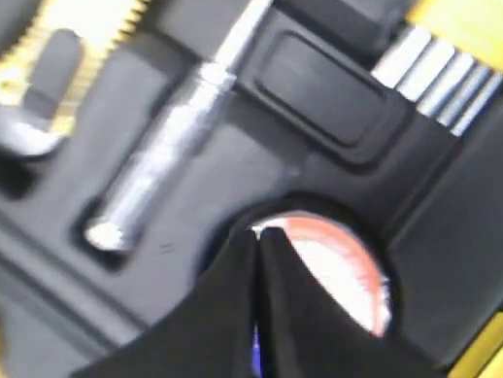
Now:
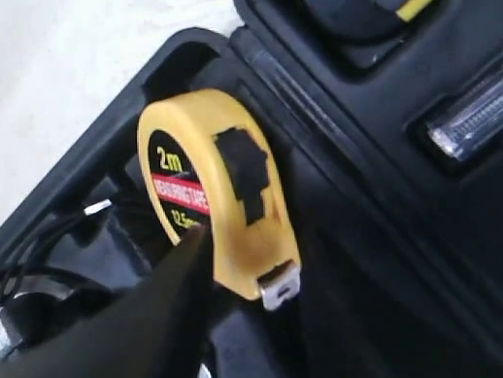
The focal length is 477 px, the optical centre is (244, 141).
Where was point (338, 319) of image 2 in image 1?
on the gripper
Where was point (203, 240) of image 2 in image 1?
on the gripper
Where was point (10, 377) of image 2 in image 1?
on the gripper
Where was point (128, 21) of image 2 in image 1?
out of view
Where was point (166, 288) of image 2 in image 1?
on the gripper
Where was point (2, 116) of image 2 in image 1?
out of view
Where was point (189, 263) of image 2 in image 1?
on the gripper
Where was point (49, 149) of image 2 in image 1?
out of view
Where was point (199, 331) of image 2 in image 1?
on the gripper
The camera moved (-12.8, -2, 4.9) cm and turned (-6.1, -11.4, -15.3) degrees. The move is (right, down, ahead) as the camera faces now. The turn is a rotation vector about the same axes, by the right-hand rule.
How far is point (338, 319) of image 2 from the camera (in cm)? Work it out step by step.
In image 1: it moves with the camera, so can't triangulate
Depth ~ 7.8 cm
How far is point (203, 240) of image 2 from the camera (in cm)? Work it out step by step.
In image 1: it moves with the camera, so can't triangulate
Depth ~ 10.5 cm
